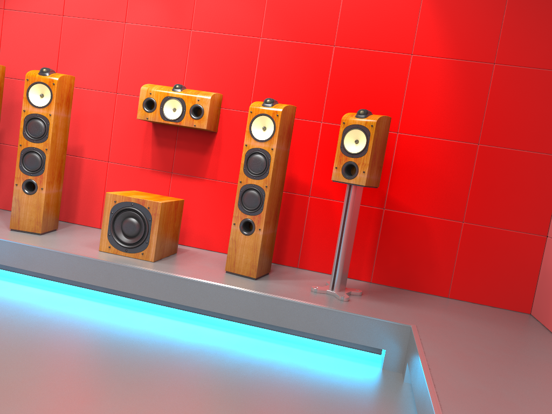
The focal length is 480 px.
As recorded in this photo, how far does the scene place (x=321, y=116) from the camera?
318 cm

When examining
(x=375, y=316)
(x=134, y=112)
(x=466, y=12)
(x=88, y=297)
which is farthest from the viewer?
(x=134, y=112)

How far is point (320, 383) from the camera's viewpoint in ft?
7.06

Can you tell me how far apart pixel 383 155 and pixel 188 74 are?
4.93ft

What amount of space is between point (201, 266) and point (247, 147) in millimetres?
773

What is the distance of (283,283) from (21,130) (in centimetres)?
188

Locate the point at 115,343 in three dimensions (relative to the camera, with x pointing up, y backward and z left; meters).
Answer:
(-0.63, -2.23, 0.75)

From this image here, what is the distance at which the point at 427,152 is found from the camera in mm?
3060

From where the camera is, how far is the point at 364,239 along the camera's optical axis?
125 inches

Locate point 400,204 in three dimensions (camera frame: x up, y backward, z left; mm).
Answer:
(16, -3115, -813)

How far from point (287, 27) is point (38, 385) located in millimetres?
2522

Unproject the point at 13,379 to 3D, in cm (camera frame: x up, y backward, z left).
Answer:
(-64, -178, 98)

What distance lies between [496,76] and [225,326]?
2.23 metres

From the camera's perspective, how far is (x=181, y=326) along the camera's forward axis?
2.55 m

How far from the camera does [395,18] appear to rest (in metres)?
3.05

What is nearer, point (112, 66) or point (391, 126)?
point (391, 126)

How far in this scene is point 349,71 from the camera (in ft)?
10.2

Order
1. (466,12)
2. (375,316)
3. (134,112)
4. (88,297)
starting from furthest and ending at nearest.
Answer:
(134,112)
(466,12)
(88,297)
(375,316)

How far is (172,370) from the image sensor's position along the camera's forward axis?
205cm

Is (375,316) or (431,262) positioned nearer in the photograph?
(375,316)

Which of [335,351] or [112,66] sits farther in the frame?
[112,66]

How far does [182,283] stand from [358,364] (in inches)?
40.0

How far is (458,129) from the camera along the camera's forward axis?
3.02m
